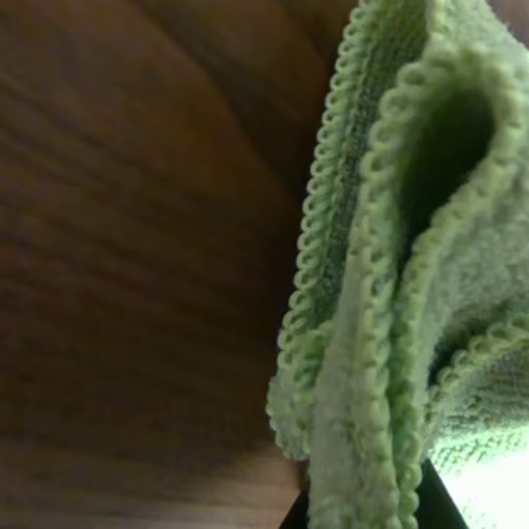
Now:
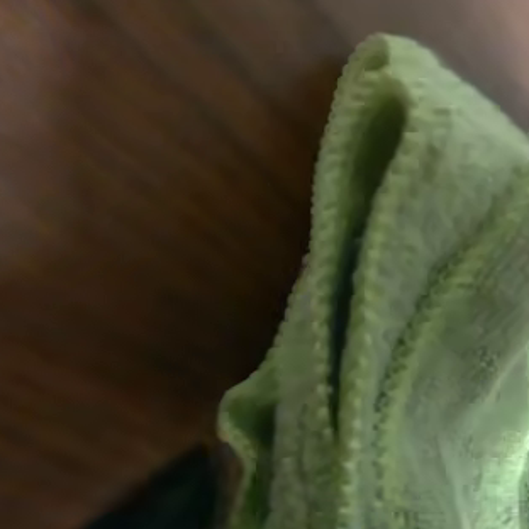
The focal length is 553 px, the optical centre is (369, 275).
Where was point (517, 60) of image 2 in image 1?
out of view
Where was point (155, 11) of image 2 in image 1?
out of view
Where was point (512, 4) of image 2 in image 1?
out of view
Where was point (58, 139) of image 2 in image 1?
out of view
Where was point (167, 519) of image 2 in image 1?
on the gripper
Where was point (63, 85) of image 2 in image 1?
out of view
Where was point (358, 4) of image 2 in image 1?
out of view
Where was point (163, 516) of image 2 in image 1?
on the gripper
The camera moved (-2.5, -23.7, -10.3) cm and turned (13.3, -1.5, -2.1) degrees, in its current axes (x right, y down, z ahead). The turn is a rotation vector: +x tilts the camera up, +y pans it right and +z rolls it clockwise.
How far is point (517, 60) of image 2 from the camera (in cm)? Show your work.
Same point in image 1: out of view, so can't triangulate
Depth ≈ 15.2 cm
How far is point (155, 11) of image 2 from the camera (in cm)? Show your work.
Same point in image 1: out of view, so can't triangulate
Depth ≈ 9.2 cm
